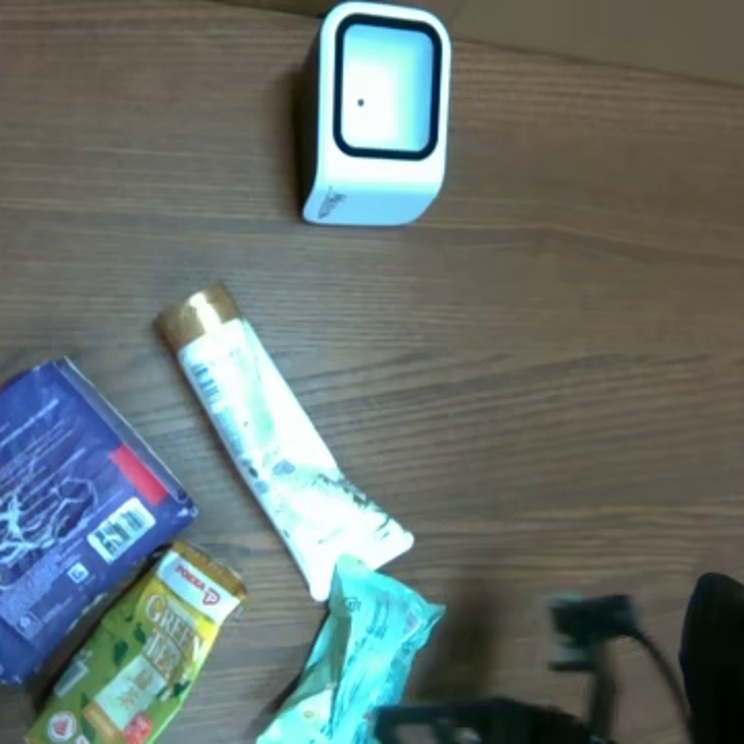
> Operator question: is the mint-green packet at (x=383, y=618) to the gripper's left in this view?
No.
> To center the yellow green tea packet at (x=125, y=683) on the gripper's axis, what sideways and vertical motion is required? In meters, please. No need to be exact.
Left by 0.11 meters, down by 0.24 meters.
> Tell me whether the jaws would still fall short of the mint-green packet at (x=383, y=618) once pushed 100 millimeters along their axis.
Yes.
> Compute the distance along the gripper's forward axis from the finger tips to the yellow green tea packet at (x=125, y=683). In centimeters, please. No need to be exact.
Around 18 centimeters.
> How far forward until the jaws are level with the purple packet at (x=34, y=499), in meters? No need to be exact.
Around 0.21 meters.
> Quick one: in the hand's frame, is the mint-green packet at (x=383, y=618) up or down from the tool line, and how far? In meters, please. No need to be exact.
Down by 0.25 meters.
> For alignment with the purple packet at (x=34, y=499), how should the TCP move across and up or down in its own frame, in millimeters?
Left by 149 millimeters, down by 140 millimeters.
